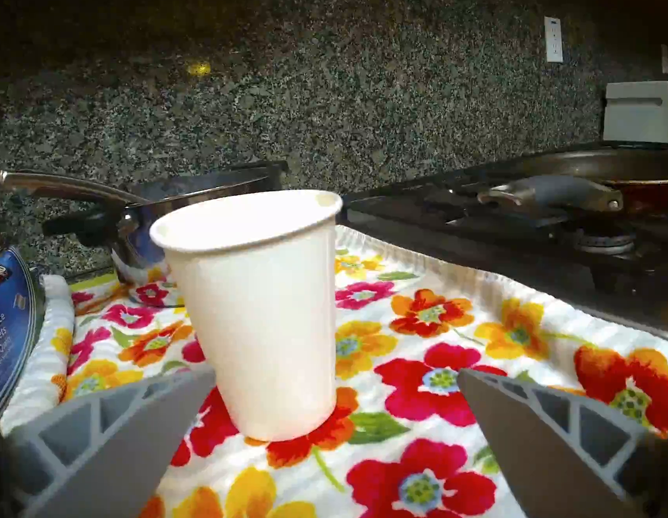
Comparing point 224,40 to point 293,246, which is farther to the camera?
point 224,40

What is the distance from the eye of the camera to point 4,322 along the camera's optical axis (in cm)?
24.3

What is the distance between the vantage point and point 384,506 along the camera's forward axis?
0.447 feet

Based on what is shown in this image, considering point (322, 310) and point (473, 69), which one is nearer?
point (322, 310)

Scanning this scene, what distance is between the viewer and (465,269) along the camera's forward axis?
0.986 ft

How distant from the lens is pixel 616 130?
101.5 cm

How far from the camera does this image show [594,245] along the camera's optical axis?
301 millimetres

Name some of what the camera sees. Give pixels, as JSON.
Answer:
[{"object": "upright water cup", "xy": [264, 315]}]

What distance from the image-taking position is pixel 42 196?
0.799 feet

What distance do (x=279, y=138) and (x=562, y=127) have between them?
79.8cm

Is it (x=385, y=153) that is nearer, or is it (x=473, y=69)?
(x=385, y=153)

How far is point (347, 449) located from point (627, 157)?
0.507m

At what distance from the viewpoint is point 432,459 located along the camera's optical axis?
6.06 inches

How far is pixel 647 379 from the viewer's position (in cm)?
14.9

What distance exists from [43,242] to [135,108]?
0.763ft

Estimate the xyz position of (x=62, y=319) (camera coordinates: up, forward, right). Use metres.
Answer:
(-0.053, 0.317, -0.245)

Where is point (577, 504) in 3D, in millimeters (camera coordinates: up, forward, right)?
(-45, 60, 45)

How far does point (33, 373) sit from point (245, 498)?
19.6 cm
